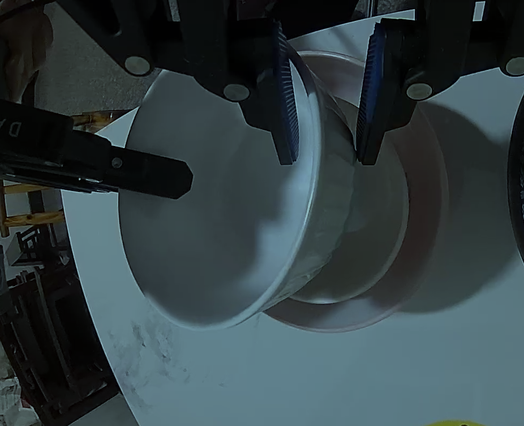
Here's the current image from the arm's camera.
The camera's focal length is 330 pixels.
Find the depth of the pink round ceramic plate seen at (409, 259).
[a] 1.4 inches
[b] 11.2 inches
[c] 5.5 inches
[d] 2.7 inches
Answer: [c] 5.5 inches
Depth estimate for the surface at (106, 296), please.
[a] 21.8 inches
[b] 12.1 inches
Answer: [a] 21.8 inches
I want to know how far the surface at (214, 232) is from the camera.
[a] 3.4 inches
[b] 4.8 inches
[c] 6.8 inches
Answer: [c] 6.8 inches
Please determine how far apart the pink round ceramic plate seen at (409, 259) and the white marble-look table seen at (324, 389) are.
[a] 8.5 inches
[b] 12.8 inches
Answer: [a] 8.5 inches
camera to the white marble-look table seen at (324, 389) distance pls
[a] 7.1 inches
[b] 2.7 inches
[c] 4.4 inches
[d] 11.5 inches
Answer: [d] 11.5 inches
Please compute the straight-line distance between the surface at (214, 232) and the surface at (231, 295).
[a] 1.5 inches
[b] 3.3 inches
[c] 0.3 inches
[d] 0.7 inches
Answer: [a] 1.5 inches
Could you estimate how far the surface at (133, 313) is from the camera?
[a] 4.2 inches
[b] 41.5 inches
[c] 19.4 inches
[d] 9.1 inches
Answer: [c] 19.4 inches
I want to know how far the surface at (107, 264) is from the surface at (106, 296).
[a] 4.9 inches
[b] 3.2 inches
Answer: [b] 3.2 inches
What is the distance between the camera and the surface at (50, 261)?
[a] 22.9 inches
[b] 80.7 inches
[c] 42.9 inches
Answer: [b] 80.7 inches
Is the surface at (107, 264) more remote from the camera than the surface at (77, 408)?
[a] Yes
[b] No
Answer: [b] No
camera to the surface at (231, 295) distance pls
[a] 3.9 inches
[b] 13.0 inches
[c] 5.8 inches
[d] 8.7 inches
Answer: [c] 5.8 inches
